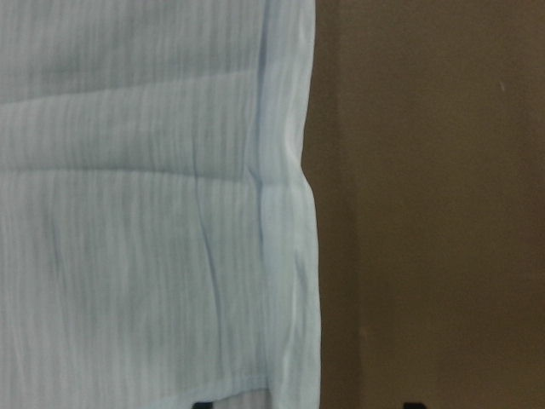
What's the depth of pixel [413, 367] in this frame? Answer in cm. 15.7cm
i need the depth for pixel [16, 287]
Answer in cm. 15.9cm
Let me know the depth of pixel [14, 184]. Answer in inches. 6.2in
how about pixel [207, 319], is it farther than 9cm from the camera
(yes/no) yes
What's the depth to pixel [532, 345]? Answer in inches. 6.1in
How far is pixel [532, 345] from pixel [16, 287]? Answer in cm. 20.8cm
